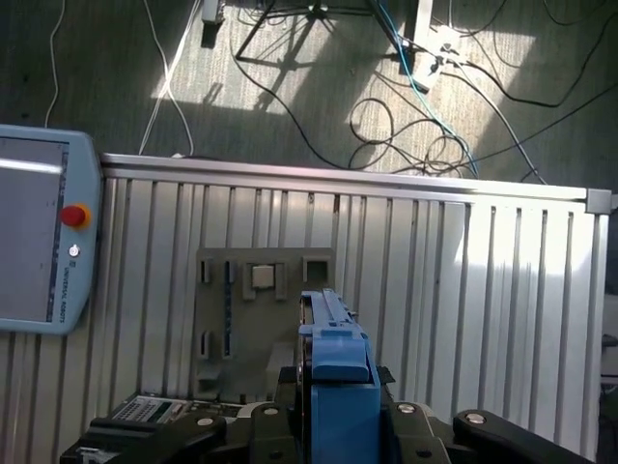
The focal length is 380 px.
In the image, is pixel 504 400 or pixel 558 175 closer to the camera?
pixel 504 400

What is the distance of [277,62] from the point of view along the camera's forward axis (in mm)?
1441

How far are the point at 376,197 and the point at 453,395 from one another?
1.058 feet

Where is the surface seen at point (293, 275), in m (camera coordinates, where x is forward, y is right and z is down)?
(0.569, -0.020, 0.059)

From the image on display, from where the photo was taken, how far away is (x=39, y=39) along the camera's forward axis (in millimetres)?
1453

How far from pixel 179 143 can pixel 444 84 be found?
1026 millimetres

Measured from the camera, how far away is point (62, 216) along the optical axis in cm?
52.8

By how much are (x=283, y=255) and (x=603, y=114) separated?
1.536 metres

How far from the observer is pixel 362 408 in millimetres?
116

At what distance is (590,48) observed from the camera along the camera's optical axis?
4.733ft

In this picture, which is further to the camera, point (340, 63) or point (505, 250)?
point (340, 63)

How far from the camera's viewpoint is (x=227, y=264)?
55.2 cm

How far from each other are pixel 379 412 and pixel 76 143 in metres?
0.593

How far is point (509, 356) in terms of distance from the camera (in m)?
0.579

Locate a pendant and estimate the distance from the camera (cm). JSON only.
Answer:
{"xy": [39, 233], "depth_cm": 55.2}

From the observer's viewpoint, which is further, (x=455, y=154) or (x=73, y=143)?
(x=455, y=154)

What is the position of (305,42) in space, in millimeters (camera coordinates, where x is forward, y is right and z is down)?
(1440, -4, -733)

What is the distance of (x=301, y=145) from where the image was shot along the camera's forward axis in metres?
1.434
